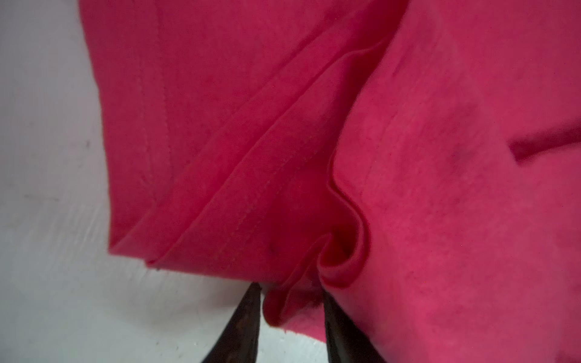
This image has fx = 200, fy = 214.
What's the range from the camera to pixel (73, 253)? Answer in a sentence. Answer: The distance between the lens and pixel (73, 253) is 7.6cm.
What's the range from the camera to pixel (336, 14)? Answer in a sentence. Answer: The distance between the lens and pixel (336, 14) is 7.6cm.
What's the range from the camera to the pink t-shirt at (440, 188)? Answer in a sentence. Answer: The distance between the lens and the pink t-shirt at (440, 188) is 9.1cm.
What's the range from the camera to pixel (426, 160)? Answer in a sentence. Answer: The distance between the lens and pixel (426, 160) is 8.9cm.
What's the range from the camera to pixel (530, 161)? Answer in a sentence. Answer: The distance between the lens and pixel (530, 161) is 9.4cm.
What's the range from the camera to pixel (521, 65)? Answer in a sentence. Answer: The distance between the lens and pixel (521, 65) is 9.1cm.
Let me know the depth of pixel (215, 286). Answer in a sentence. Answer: Relative to the camera, pixel (215, 286) sits at a depth of 9.1cm.
